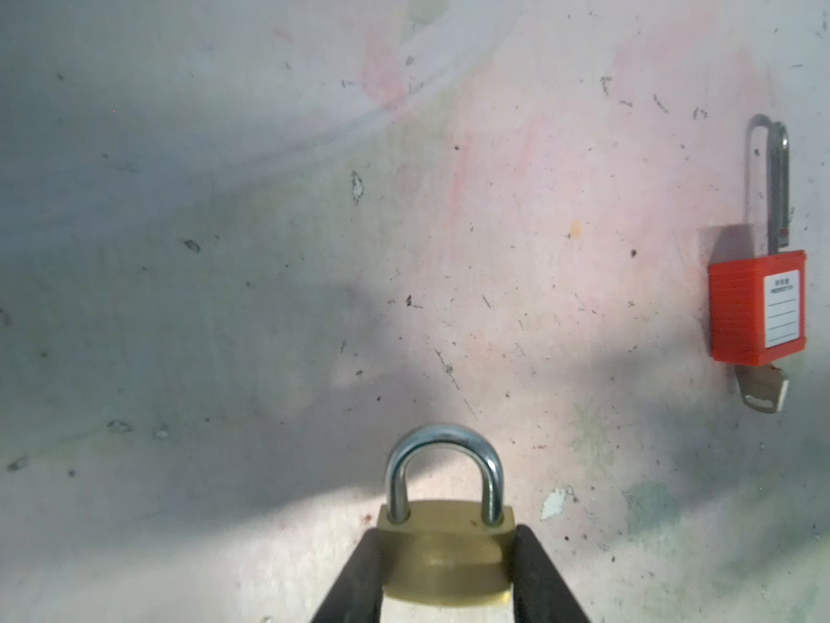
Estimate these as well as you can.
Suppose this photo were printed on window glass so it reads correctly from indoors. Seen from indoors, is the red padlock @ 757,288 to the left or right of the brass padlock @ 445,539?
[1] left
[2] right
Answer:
2
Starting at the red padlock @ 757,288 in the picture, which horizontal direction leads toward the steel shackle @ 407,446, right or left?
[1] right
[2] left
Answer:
2
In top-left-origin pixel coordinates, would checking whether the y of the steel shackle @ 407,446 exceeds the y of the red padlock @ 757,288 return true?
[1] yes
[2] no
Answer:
1
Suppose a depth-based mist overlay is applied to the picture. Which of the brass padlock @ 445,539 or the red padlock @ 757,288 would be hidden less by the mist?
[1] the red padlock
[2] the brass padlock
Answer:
2
